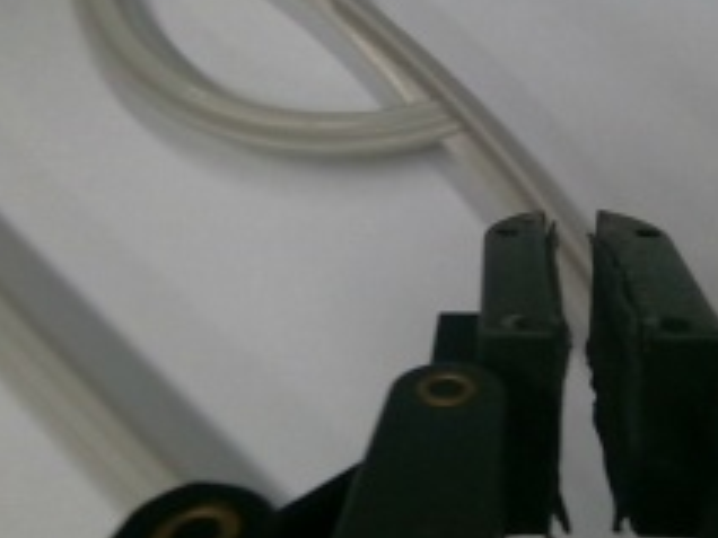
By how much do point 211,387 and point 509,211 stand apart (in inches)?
2.72

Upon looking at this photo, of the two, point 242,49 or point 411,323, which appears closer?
point 411,323

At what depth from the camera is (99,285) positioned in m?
0.168

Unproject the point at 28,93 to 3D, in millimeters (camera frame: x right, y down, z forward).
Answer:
(-76, -42, 187)

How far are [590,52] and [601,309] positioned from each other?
9.2cm

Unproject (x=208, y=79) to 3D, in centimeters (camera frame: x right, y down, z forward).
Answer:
(-3.4, -4.4, 17.6)

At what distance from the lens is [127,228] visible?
17.1 centimetres

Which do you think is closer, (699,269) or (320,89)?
(699,269)

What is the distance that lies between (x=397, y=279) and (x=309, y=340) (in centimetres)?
2.1

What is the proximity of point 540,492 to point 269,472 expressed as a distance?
0.085 m

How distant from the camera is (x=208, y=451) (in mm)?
152

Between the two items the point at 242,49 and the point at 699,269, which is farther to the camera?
the point at 242,49

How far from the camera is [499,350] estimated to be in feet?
0.240

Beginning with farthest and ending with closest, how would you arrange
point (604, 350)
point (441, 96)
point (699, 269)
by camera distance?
point (441, 96)
point (699, 269)
point (604, 350)

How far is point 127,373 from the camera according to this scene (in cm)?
16.0

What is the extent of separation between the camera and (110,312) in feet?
0.543

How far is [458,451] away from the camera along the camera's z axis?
6.2 cm

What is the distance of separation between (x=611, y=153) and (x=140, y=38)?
11.2 centimetres

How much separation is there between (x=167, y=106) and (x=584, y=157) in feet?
0.301

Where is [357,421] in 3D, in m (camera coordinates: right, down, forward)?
(0.000, 0.029, 0.147)

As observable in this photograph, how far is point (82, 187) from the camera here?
0.176 m

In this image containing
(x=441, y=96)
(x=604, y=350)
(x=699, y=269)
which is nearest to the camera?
(x=604, y=350)

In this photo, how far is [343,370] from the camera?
0.493 ft
